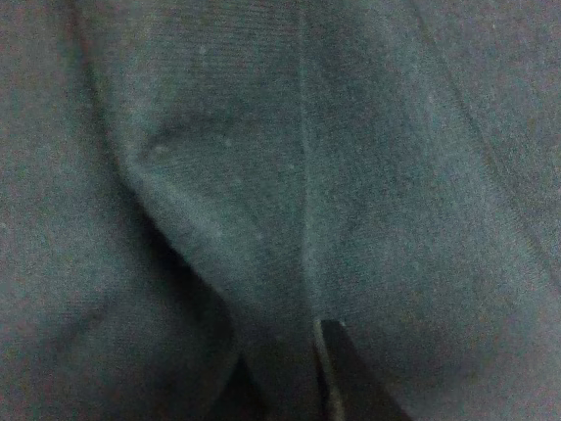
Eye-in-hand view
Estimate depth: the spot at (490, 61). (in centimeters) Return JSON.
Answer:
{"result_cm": 14.2}
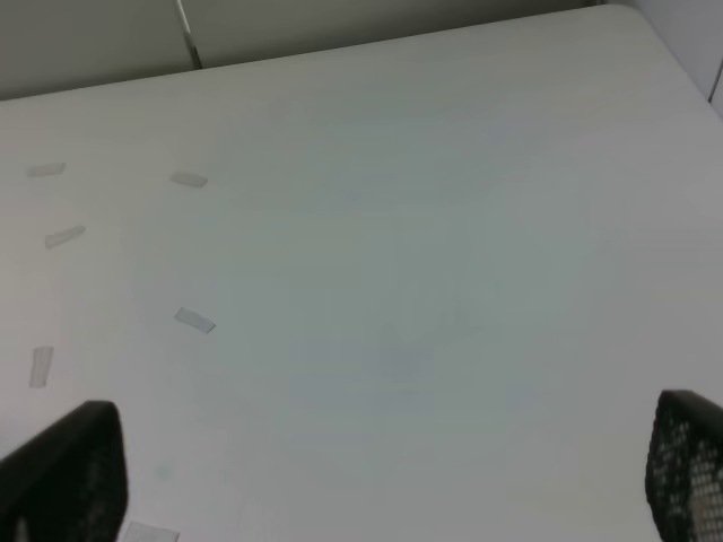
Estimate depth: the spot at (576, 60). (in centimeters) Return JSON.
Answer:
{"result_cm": 63.5}
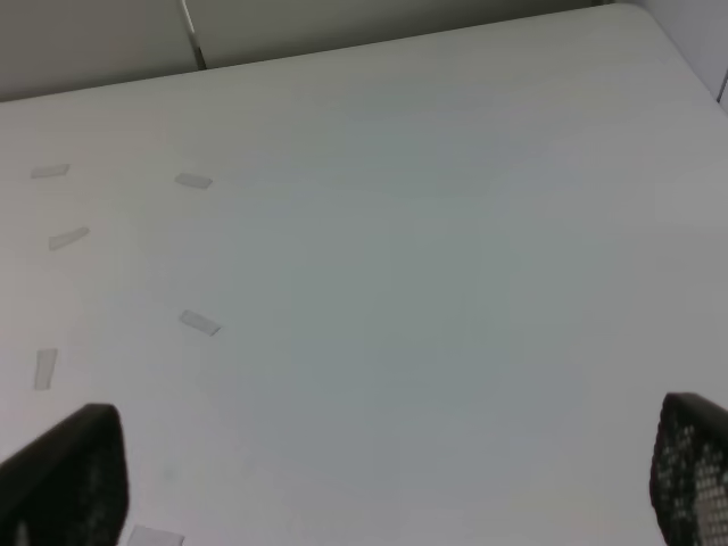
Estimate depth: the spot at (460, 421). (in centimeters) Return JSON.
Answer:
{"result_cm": 41.2}
